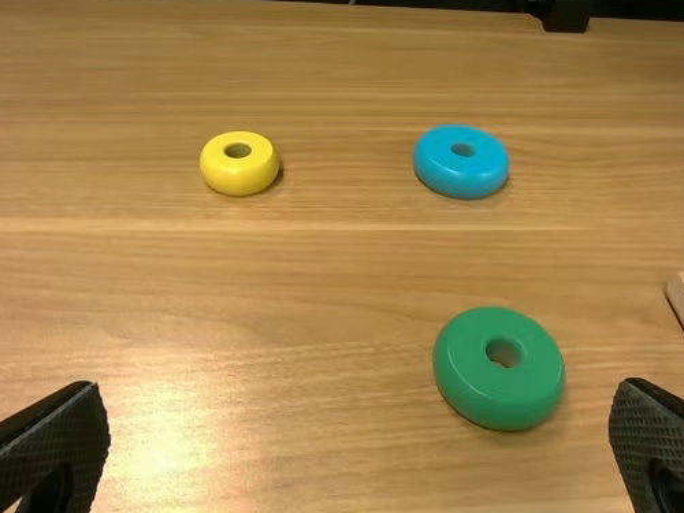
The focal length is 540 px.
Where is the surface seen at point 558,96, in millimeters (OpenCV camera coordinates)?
(184, -136, 442)

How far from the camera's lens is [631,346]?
0.263 metres

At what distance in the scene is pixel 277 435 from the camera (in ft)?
0.729

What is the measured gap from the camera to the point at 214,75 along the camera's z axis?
430 mm

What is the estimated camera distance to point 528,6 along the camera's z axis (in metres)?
0.560

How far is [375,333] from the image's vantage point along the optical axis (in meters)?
0.261

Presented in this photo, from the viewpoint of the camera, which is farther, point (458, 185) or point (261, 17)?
point (261, 17)

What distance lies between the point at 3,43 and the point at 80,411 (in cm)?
49.6

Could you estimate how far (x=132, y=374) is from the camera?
0.783 ft

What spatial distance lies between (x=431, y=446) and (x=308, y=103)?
0.278m

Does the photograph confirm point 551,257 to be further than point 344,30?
No

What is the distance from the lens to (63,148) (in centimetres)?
35.2

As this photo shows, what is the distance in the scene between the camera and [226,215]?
0.315 meters

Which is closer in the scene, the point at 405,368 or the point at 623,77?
the point at 405,368

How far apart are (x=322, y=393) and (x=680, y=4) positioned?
0.722 meters

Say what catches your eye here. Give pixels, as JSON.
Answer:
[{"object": "dark green ring", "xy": [500, 370]}]

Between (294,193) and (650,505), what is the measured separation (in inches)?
10.98

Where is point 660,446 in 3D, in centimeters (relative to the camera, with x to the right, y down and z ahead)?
(4.1, 2.5, 6.9)
